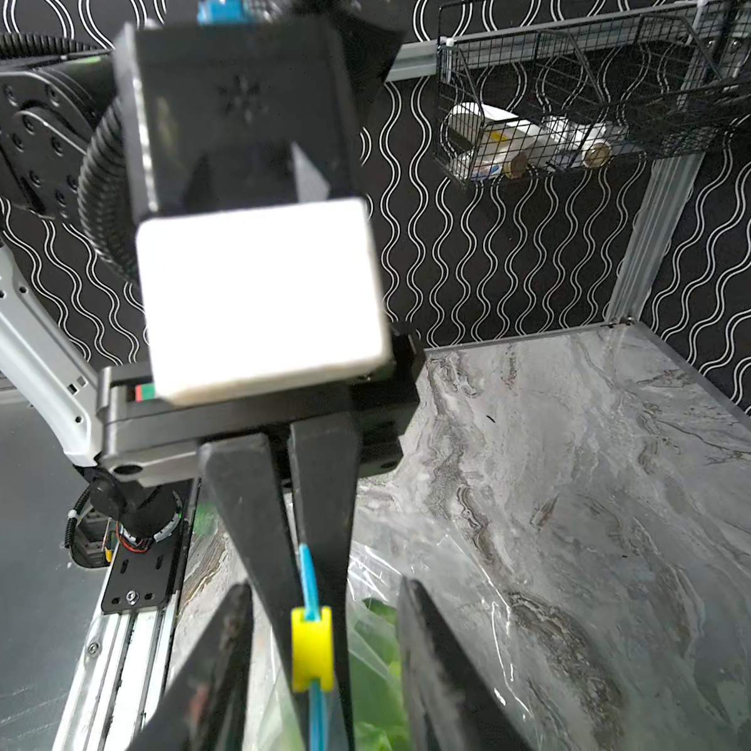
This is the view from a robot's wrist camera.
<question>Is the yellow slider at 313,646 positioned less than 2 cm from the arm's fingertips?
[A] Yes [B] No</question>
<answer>[A]</answer>
